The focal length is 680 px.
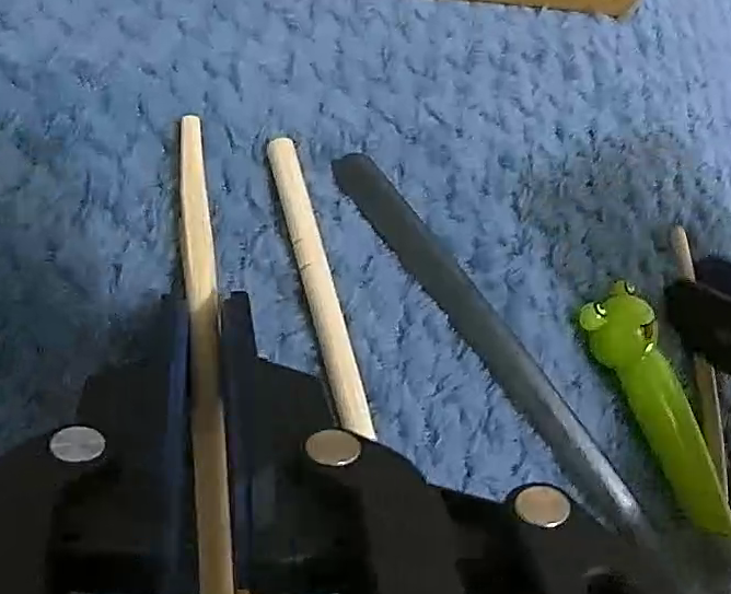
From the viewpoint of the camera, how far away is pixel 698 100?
236 mm

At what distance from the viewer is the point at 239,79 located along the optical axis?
155 millimetres

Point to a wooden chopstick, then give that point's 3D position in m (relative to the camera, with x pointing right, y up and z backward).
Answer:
(204, 284), at (-0.031, 0.002, -0.129)

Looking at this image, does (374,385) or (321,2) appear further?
(321,2)

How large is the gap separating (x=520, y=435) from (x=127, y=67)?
0.126 meters

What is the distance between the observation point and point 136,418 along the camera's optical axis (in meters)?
0.084

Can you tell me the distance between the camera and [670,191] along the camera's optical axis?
20.6 cm

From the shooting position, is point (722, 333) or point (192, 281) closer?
point (192, 281)

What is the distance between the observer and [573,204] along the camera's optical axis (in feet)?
0.608

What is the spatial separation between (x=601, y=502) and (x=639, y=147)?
11.5 centimetres

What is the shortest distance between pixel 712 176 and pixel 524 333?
0.117m

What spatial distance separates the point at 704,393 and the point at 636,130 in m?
0.088

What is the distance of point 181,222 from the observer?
0.441ft

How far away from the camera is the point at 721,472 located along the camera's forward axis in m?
0.173

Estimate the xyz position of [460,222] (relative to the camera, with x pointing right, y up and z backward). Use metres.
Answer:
(0.024, 0.018, -0.166)

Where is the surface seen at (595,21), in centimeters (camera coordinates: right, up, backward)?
(9.0, 9.5, -22.7)

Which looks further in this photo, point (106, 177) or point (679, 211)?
point (679, 211)

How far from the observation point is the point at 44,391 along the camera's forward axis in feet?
0.375
